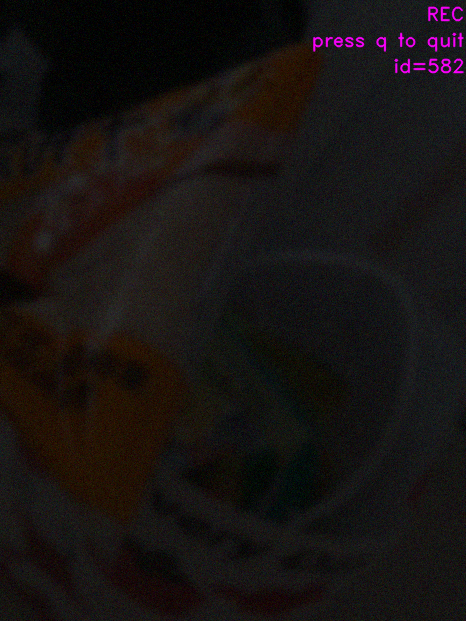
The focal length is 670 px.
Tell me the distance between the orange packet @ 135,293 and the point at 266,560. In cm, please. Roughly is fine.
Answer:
Around 19 centimeters.
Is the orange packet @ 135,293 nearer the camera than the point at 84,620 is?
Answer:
Yes.
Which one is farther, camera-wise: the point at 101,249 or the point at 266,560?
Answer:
The point at 266,560 is more distant.
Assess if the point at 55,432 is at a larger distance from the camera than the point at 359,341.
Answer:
No.
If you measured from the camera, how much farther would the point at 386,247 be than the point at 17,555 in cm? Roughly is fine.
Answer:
The point at 386,247 sits 43 centimeters further back.
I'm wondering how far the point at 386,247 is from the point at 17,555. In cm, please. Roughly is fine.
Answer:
Straight line: 56 centimeters.
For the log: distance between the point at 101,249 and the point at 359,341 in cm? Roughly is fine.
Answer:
33 centimeters or so.
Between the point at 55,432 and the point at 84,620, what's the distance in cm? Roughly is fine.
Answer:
That's roughly 31 centimeters.
